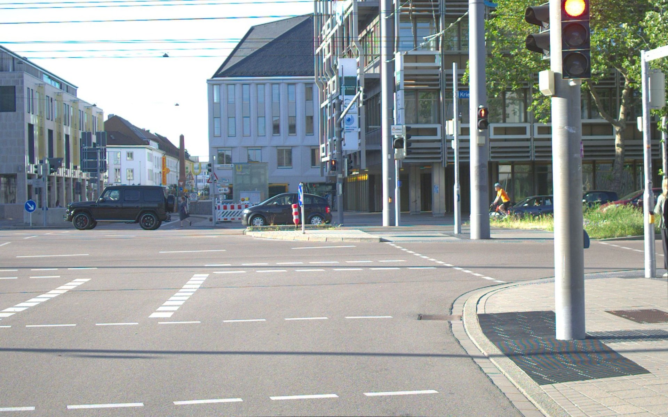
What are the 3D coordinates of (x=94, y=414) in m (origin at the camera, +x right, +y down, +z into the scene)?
(-1.58, 1.39, 7.95)

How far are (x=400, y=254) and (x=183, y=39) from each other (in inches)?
482

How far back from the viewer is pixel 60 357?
1043 centimetres

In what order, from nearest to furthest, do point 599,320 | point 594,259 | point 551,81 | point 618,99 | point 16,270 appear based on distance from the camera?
point 599,320, point 16,270, point 594,259, point 551,81, point 618,99

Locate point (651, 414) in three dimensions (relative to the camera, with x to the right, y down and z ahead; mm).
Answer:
(2083, 1360, 7765)

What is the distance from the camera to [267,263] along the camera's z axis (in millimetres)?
22807

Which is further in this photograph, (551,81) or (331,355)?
(551,81)

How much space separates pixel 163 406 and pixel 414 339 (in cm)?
409

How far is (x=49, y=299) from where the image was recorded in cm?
1595

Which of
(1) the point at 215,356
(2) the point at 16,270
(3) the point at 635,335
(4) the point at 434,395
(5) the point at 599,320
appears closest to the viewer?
(4) the point at 434,395

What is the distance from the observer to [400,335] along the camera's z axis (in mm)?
11997

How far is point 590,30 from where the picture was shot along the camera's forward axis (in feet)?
187

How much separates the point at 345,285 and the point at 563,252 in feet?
28.6

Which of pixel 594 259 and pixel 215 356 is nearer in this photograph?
pixel 215 356

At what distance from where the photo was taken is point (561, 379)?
361 inches

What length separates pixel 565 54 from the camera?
61.0m

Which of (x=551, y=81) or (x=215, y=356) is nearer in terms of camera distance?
(x=215, y=356)

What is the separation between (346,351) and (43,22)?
91.2ft

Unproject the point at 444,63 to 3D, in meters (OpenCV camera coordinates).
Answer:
(6.20, -7.69, 65.62)

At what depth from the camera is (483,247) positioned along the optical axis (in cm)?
2643

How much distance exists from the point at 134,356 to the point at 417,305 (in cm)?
515

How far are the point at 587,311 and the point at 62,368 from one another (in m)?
6.55

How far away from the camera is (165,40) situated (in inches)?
1340
